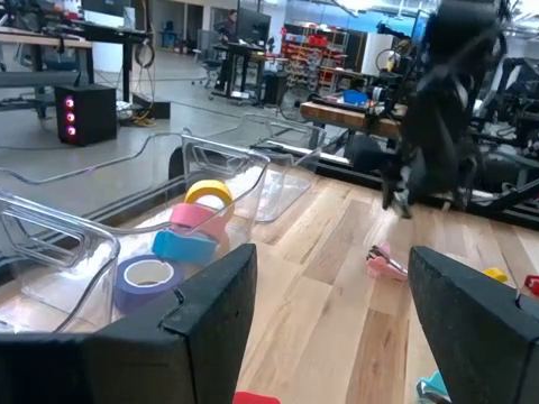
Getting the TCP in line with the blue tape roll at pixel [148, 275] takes 152mm left and 119mm down.
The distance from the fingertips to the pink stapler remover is 365mm.
